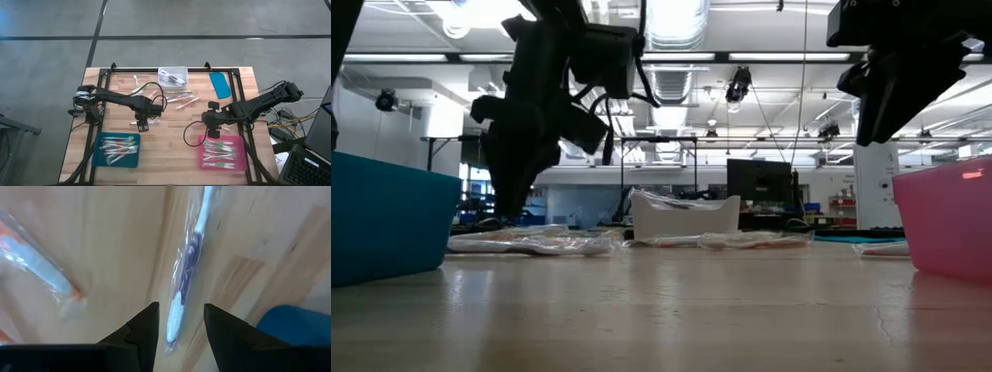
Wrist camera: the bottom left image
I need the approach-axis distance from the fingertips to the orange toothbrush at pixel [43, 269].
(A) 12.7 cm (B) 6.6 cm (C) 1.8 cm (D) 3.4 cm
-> (D) 3.4 cm
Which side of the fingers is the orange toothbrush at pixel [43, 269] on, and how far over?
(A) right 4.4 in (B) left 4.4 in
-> (B) left 4.4 in
